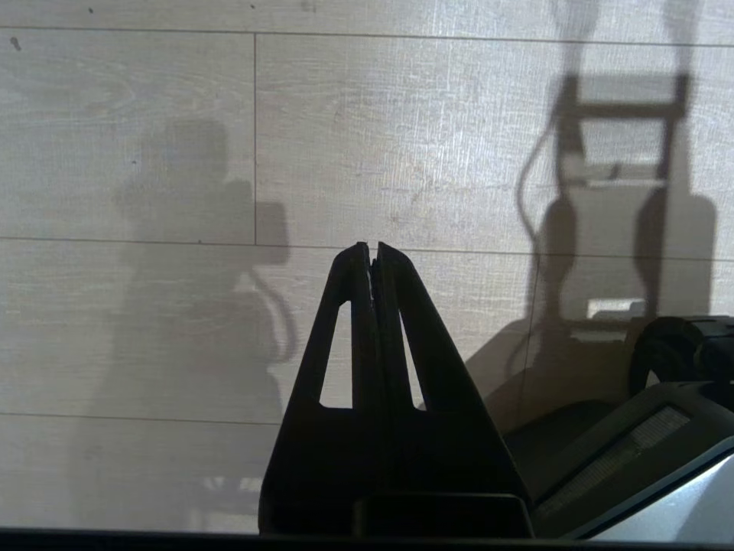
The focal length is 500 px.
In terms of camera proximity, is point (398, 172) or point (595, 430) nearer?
point (595, 430)

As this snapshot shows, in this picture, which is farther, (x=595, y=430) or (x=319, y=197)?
(x=319, y=197)

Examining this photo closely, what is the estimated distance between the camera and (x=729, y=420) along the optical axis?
11.82 inches

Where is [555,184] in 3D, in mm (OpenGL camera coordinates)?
(181, 89, -495)

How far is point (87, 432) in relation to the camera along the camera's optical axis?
1.732 feet

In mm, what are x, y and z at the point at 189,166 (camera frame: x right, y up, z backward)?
(-172, 106, -468)

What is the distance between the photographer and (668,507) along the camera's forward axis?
0.295 m

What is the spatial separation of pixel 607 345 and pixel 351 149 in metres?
0.335

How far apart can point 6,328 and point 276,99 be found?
0.373m

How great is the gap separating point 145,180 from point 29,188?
0.386 ft

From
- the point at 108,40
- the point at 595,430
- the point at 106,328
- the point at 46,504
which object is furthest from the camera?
the point at 46,504

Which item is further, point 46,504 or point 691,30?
point 46,504

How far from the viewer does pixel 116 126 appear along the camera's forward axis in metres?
0.455

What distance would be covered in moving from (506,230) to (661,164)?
15.7 cm

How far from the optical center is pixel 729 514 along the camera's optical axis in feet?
0.974

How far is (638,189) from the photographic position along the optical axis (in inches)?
19.72

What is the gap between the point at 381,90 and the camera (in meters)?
0.464

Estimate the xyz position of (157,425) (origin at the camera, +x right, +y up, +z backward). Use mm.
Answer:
(-232, -166, -530)

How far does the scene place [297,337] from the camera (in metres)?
0.516

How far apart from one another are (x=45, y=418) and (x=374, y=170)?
450 millimetres

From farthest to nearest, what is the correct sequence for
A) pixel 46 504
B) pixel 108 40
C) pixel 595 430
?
pixel 46 504
pixel 108 40
pixel 595 430

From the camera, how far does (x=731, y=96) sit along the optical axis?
0.484 m

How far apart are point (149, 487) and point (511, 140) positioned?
0.540m
